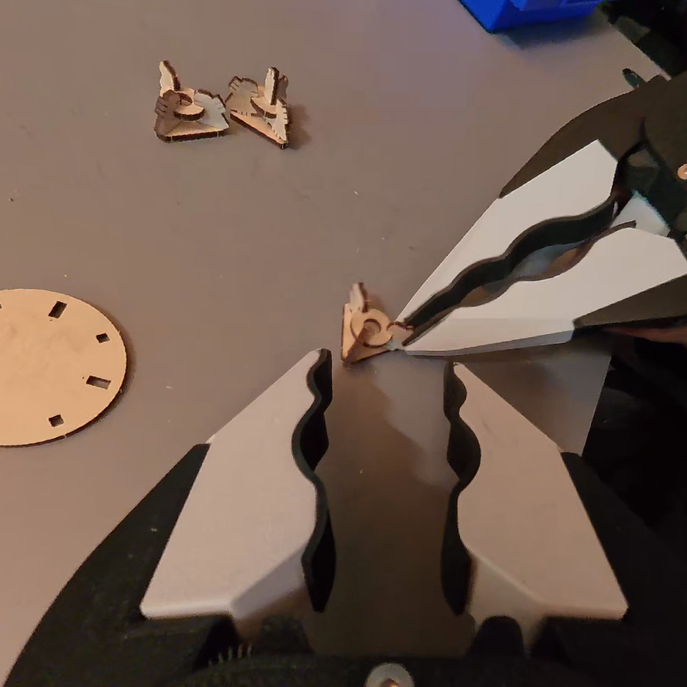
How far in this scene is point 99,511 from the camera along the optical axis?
5.15 inches

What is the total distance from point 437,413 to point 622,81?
1.392 ft

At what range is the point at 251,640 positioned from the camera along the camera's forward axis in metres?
0.06

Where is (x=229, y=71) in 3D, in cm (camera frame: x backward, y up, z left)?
(-24.5, 13.1, 5.3)

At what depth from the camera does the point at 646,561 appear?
5.9 cm

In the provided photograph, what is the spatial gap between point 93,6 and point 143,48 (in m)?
0.03

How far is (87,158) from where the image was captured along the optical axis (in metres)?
0.19

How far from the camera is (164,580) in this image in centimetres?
6.5

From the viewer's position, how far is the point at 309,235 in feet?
0.68

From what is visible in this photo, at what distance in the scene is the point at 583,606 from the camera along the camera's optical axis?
5.4 centimetres

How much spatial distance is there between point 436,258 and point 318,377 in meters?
0.13

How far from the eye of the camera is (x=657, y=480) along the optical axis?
19.9cm

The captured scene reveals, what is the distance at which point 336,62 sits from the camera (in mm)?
278

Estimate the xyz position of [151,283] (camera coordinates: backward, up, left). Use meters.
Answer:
(-0.174, 0.019, 0.069)

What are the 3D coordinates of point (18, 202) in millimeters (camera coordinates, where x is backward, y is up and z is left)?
(-176, 46, 112)

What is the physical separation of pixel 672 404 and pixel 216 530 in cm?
28.6
